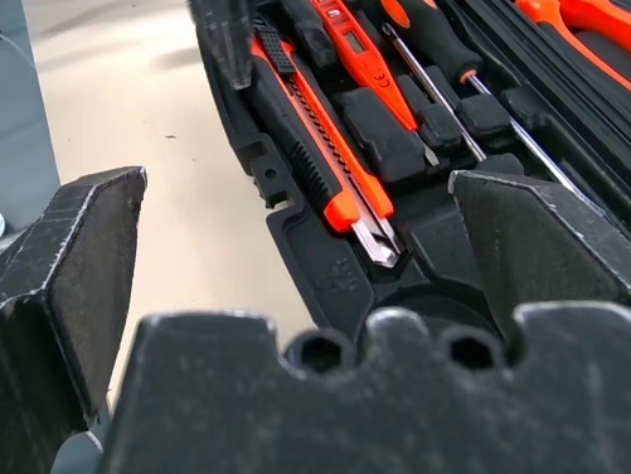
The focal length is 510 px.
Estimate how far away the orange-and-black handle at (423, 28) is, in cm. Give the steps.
Actual span ≈ 2.1 cm
Edges: (408, 40), (442, 13)
Span in the image = sqrt((442 - 408)^2 + (40 - 13)^2) = 43 px
Distance from the camera = focal length * actual span / span in the image = 510 * 2.1 / 43 = 24.9 cm
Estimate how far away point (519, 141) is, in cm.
22.0
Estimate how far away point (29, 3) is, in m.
0.33
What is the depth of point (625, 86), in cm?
22.0
